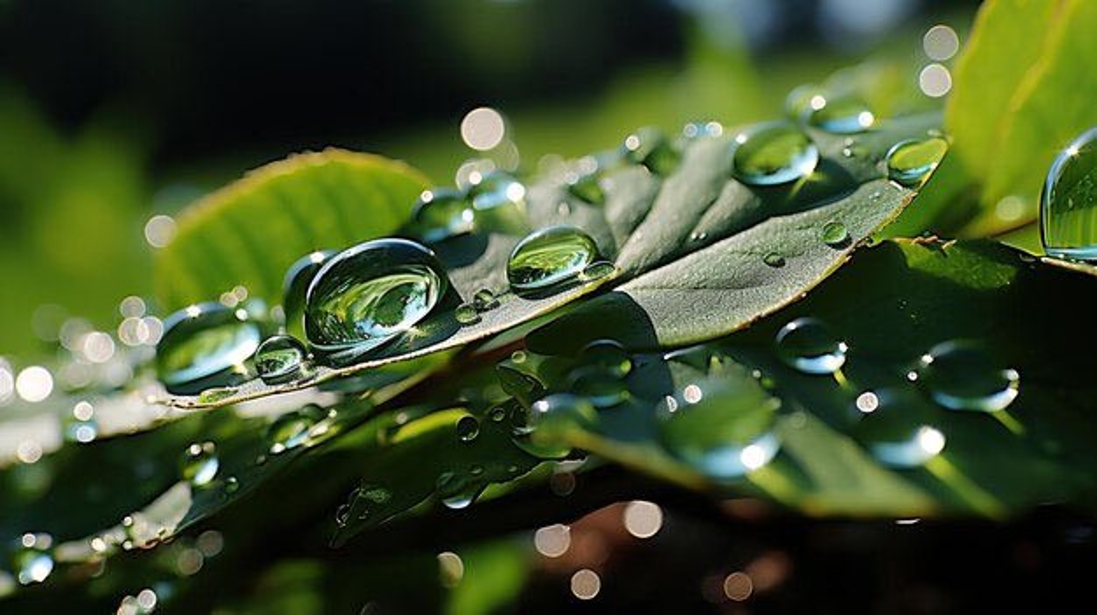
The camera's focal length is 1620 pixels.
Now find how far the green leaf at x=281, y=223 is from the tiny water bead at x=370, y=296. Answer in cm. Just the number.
1.2

